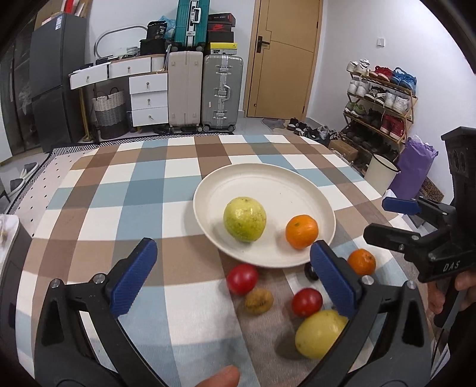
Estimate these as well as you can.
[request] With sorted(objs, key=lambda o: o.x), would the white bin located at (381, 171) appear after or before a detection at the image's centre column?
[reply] after
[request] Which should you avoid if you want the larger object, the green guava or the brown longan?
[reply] the brown longan
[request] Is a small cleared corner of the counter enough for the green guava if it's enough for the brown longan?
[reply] no
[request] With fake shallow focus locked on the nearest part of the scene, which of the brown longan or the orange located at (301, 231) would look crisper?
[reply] the brown longan
